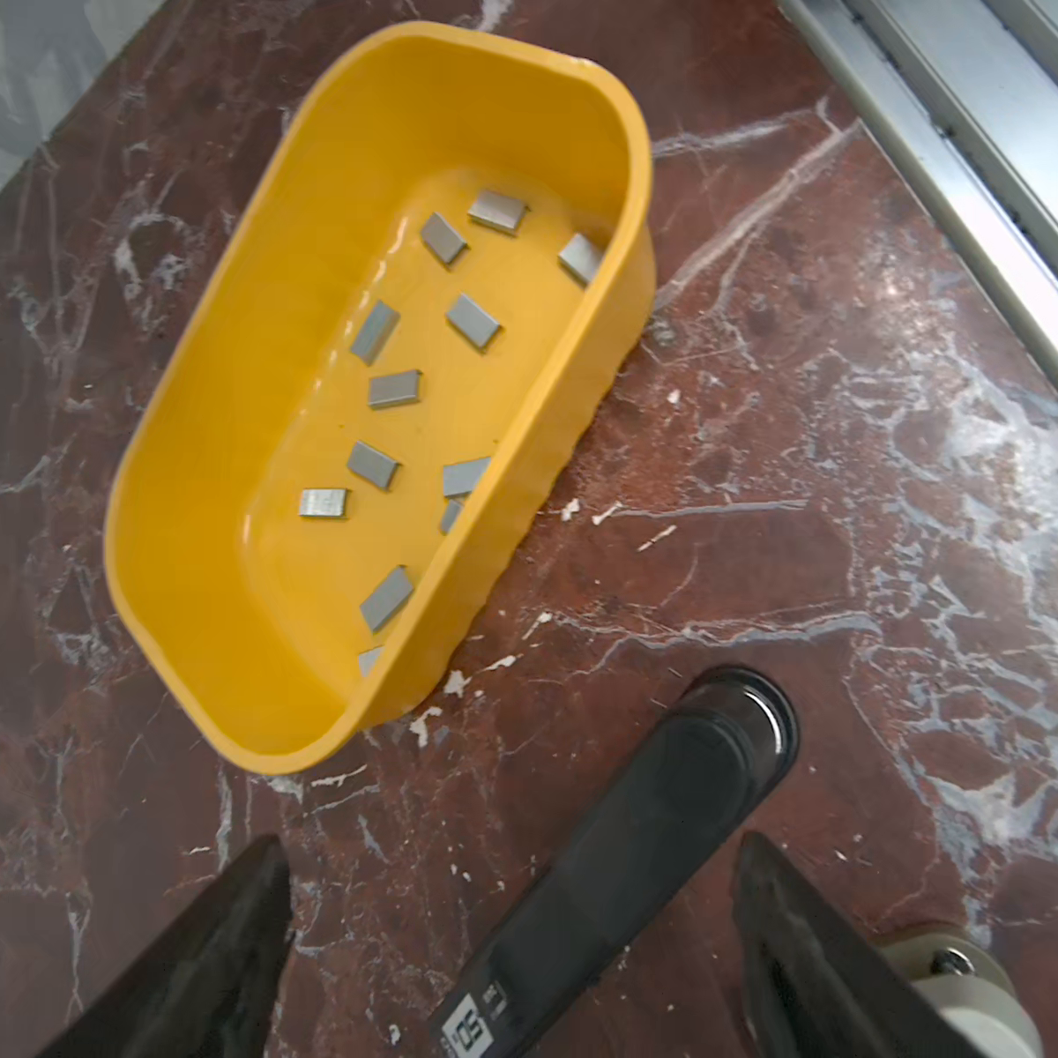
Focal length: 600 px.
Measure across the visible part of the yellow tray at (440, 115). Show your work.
Real size: about 24.4 cm
Opposite edges: (201, 729), (557, 54)
Apparent size = sqrt((557 - 201)^2 + (729 - 54)^2) = 763 px
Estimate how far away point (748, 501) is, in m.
0.206
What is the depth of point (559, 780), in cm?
21.9
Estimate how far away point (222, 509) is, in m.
0.292
